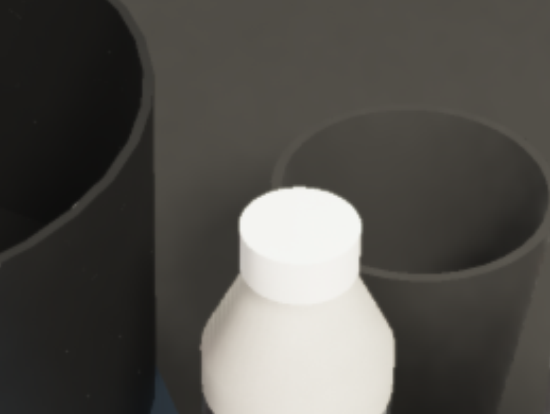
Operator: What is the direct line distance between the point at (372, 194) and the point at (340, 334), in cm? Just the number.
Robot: 11.7
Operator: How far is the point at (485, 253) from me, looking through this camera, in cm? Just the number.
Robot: 58.6
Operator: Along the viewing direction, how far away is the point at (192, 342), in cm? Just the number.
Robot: 63.4
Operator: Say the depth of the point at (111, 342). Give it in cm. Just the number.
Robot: 54.6
